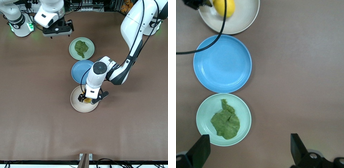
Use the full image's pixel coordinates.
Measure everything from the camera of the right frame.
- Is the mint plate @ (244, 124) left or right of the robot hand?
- left
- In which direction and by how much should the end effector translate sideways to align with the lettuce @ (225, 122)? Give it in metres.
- left 0.108 metres
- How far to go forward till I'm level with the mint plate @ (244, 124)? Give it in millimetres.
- 334 millimetres
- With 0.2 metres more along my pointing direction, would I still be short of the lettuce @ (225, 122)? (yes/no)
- yes
